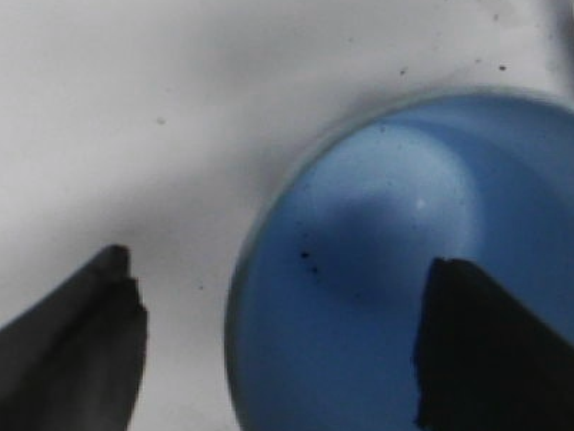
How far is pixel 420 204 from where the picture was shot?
18.3cm

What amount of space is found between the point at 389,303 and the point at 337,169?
3.7 centimetres

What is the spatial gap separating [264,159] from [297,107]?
16mm

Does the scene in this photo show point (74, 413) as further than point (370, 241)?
No

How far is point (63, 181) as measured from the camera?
7.13 inches

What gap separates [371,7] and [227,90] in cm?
4.3

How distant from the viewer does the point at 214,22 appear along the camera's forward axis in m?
0.176

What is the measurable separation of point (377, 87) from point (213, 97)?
1.69 inches

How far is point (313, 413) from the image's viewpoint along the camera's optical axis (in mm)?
138

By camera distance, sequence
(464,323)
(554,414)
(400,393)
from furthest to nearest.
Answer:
(400,393)
(464,323)
(554,414)

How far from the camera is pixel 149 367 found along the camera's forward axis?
7.54 inches

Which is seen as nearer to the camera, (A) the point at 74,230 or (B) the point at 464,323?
(B) the point at 464,323

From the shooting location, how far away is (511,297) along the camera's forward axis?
0.106m

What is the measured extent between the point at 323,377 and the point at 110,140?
0.263ft

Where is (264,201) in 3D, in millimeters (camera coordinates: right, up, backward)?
(-6, 4, -184)

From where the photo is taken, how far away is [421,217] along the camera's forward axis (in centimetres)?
18.3

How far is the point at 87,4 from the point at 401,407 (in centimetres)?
12.0

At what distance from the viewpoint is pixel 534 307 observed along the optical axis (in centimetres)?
15.5

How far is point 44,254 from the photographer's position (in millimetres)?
184

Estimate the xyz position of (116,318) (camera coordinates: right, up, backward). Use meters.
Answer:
(-0.025, -0.015, -0.107)

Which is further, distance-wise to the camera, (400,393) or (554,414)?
(400,393)

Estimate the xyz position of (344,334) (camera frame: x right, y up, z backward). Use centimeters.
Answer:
(1.4, -2.8, -16.9)

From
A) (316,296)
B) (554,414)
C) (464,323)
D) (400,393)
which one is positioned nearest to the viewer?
(554,414)
